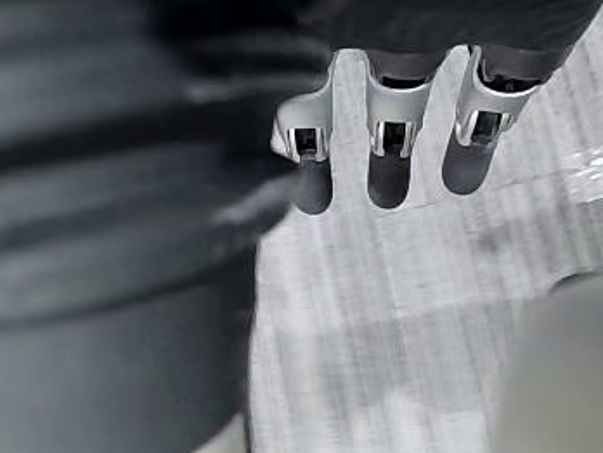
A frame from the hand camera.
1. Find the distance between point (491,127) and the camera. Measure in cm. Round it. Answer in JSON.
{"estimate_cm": 14}
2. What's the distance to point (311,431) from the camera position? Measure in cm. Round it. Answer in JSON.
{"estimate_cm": 56}
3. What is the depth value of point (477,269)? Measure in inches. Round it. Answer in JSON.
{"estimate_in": 21}
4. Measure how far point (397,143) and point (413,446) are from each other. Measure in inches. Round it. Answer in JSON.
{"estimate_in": 18}
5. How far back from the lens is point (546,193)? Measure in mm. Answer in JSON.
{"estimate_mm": 512}
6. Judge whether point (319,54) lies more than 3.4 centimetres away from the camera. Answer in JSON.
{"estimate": true}
